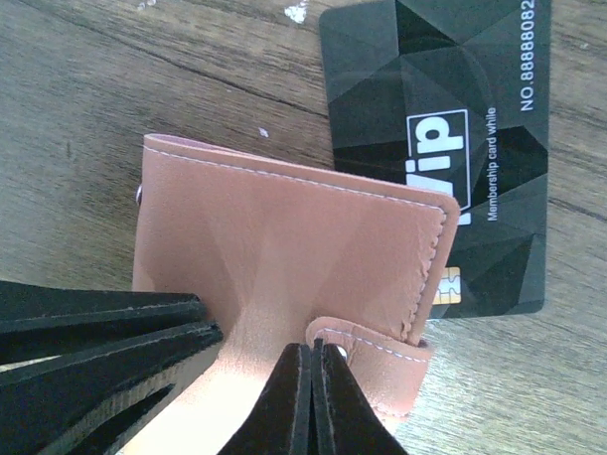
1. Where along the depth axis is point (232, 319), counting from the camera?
I'd say 102 mm.
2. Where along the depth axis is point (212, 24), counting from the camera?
I'd say 96 mm.
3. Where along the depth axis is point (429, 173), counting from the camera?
I'd say 100 mm.
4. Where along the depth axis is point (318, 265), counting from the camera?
I'd say 91 mm.
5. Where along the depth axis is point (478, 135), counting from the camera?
I'd say 96 mm.
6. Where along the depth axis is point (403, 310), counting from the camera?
I'd say 89 mm.
